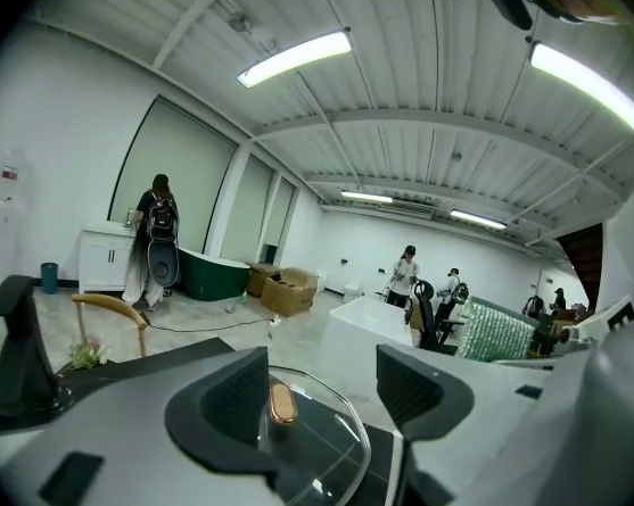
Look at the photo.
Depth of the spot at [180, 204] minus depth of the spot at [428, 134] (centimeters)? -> around 44 centimetres
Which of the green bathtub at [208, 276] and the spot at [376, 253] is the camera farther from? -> the spot at [376, 253]
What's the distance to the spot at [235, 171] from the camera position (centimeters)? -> around 281 centimetres
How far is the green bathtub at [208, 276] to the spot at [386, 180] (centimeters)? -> around 373 centimetres
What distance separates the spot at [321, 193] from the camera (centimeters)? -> around 496 centimetres
